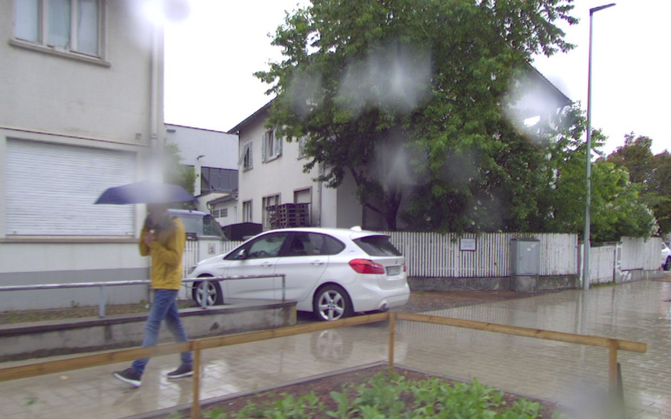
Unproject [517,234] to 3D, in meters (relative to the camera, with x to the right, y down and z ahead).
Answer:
(5.07, 0.70, 16.75)

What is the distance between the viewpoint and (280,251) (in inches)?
393

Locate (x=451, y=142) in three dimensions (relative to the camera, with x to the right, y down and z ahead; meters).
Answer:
(2.75, -1.52, 14.30)

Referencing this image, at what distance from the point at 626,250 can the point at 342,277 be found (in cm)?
1552

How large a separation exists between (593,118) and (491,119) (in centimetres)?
485

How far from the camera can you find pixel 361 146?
16952mm

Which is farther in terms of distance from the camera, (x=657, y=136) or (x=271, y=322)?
(x=657, y=136)

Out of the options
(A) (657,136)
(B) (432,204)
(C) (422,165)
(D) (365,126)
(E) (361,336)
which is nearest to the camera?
(E) (361,336)

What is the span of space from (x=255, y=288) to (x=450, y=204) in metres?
7.89

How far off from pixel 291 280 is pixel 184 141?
4290 cm

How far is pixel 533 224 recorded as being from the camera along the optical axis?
63.7 feet

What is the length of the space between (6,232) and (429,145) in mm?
9439

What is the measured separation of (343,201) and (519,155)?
560cm

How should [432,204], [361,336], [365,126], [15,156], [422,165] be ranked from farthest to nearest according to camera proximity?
1. [365,126]
2. [432,204]
3. [422,165]
4. [15,156]
5. [361,336]

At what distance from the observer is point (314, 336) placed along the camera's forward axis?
7.95 m

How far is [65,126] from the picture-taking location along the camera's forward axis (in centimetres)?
1042

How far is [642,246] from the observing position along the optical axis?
2265 cm

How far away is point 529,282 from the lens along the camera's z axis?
16440 millimetres

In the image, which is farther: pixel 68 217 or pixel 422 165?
pixel 422 165

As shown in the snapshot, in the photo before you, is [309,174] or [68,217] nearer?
[68,217]

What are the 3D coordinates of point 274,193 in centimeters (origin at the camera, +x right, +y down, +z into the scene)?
(-265, -66, 2521)

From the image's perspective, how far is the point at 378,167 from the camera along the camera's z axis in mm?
19520

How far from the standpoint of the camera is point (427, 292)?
14826mm
